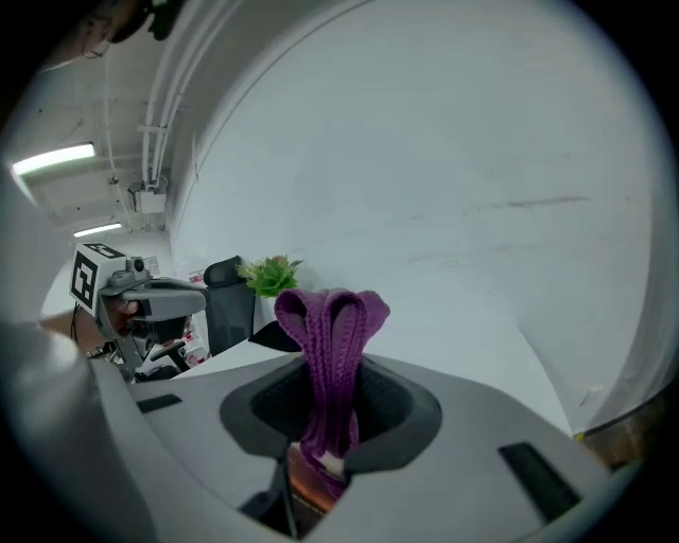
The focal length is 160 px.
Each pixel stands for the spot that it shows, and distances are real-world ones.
Pixel x=349, y=144 lies at a distance from pixel x=259, y=146 of about 21 inches.
The estimated distance from pixel x=308, y=196 to pixel x=352, y=238 is 9 inches.
In this image, the depth of pixel x=244, y=215 is roughly 31 inches.
The distance of pixel x=244, y=215 from pixel x=216, y=255 is about 24 inches.
